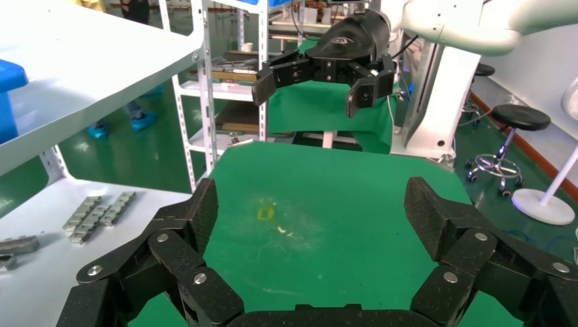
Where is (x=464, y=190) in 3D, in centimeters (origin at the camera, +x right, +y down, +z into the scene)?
(40.3, 5.4, 68.1)

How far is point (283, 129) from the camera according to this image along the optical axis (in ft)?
4.756

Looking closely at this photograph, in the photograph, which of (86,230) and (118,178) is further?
(118,178)

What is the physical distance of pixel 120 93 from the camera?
16.02 inches

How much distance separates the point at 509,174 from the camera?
2.268m

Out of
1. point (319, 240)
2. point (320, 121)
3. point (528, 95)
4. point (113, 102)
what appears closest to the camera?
point (113, 102)

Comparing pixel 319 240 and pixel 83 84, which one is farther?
pixel 319 240

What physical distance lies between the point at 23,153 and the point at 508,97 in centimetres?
348.2

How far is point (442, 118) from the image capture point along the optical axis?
183.5 cm

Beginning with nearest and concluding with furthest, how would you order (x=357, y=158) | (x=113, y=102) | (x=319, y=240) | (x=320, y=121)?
(x=113, y=102), (x=319, y=240), (x=357, y=158), (x=320, y=121)

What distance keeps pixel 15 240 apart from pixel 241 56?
143.3 centimetres

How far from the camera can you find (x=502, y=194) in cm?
208.0

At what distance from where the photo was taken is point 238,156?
75.4 centimetres

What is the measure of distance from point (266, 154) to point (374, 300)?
446 millimetres

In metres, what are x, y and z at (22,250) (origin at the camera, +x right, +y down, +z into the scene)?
(-0.555, 0.173, 0.611)

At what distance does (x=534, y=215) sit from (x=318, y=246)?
6.722 ft

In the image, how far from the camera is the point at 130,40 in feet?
1.945

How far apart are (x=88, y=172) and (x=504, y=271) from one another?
245.6 cm

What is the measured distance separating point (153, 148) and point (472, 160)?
8.411 ft

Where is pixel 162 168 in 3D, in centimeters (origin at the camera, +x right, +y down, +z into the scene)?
(-91.7, 1.0, 213.0)

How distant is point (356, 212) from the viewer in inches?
23.60

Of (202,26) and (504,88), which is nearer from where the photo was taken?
(202,26)

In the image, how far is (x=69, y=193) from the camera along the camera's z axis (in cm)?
77.9
